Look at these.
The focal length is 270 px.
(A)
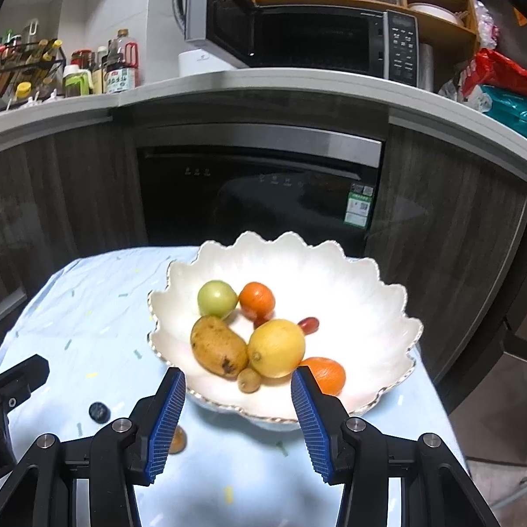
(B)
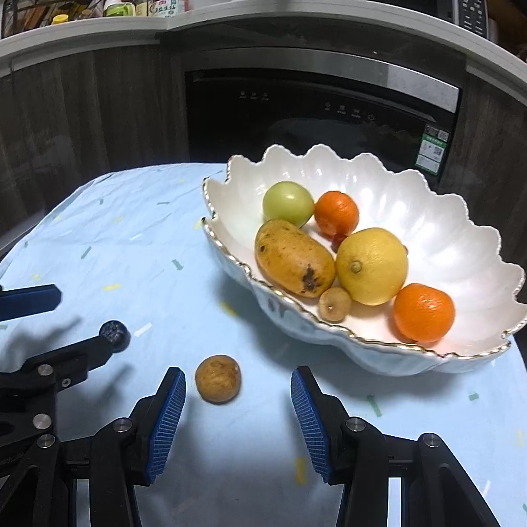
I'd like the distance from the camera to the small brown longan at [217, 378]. 0.137 m.
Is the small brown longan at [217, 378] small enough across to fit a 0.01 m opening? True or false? False.
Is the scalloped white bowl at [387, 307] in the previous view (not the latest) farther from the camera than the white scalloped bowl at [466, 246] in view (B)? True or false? True.
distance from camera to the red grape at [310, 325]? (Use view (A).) 0.304 m.
